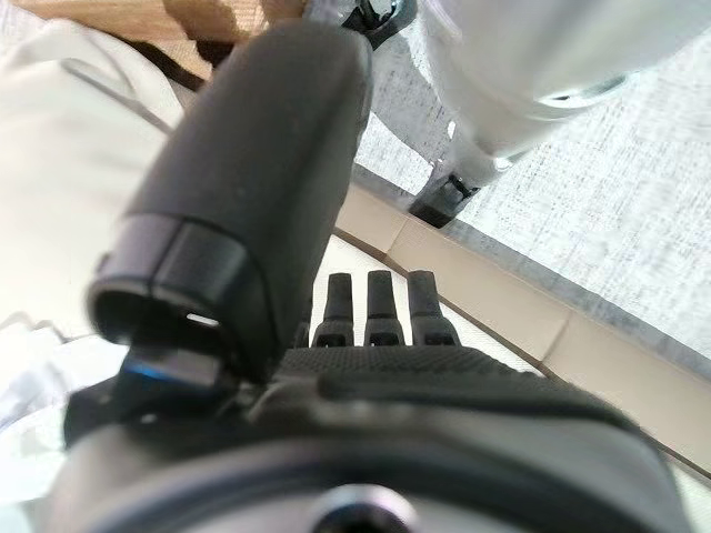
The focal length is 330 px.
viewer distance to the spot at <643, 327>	23.2 inches.
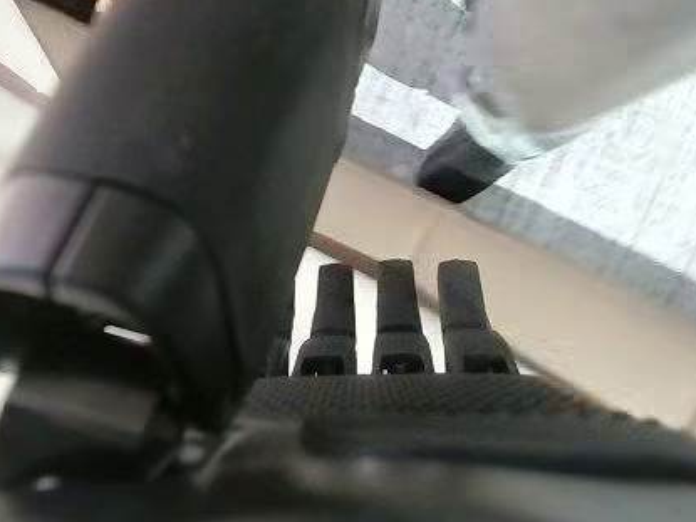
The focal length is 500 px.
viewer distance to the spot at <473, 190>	22.7 inches.
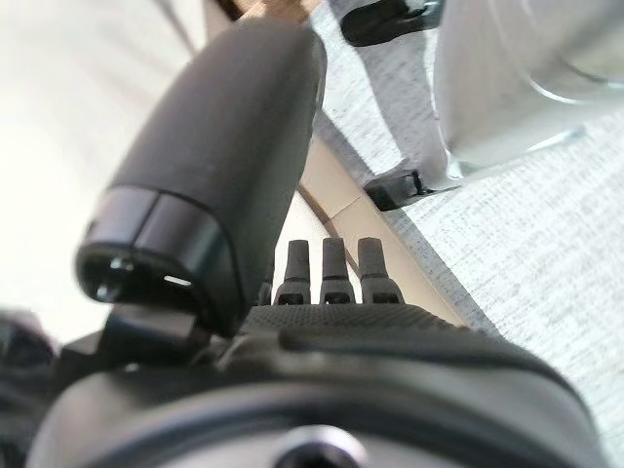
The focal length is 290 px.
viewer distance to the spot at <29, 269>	10.6 inches.
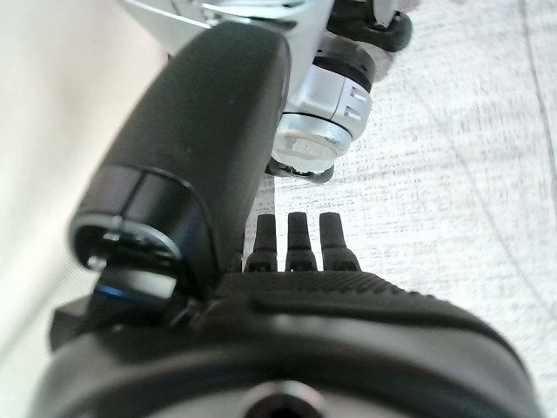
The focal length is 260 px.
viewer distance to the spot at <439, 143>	21.0 inches.
